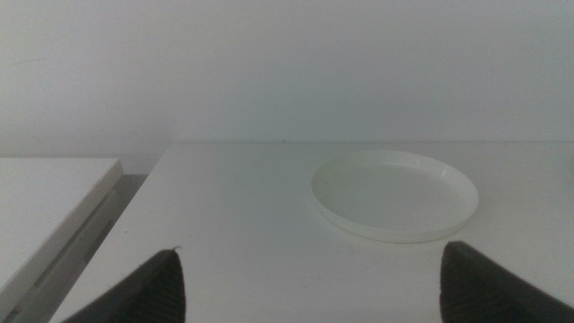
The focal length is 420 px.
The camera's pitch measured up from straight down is 64°.
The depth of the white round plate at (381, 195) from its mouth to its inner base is 17 mm.
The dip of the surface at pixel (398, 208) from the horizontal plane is 0°.
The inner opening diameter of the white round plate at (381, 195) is 176 mm.
